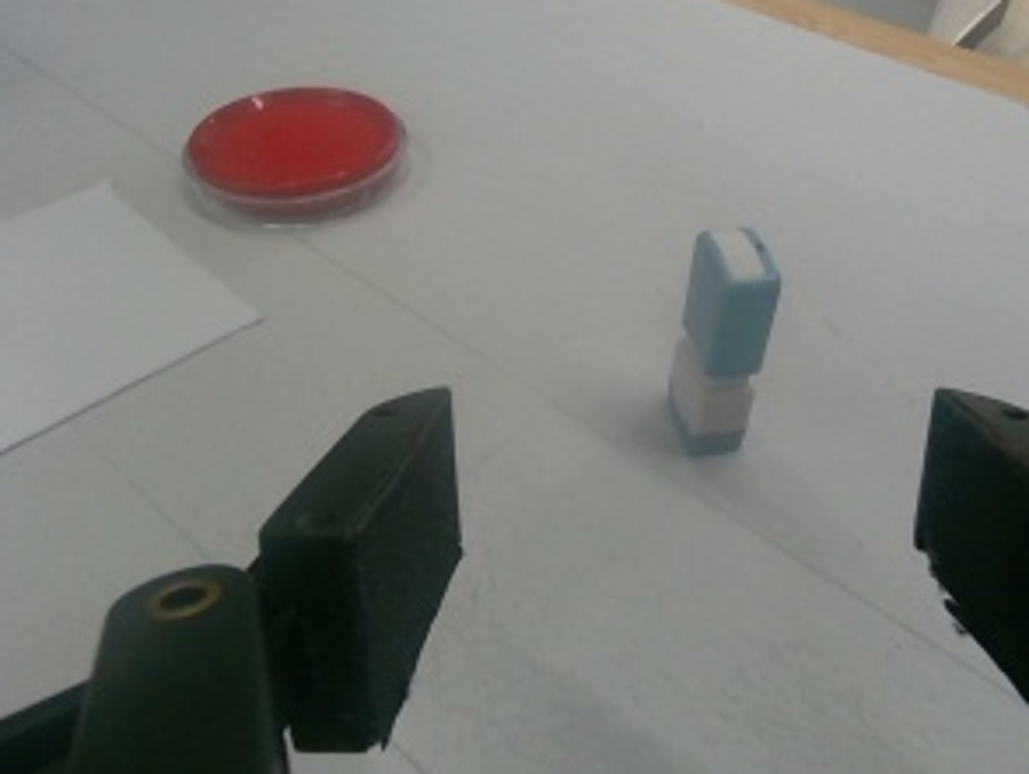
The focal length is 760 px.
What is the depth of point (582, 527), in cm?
19.3
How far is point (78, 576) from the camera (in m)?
0.177
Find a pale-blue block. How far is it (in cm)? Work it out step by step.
Pixel: (733, 271)
Opposite edges: (720, 374), (743, 229)
Span in the image = sqrt((743 - 720)^2 + (374 - 229)^2) = 147 px
True span ≈ 3.5 cm
Distance = focal length * true span / span in the image = 760 * 3.5 / 147 = 18.1 cm
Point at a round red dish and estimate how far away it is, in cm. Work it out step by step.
Pixel: (295, 148)
Opposite edges: (187, 154), (397, 154)
Span in the image = 397 - 187 = 210 px
True span ≈ 7.5 cm
Distance = focal length * true span / span in the image = 760 * 7.5 / 210 = 27.1 cm
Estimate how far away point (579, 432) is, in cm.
21.4
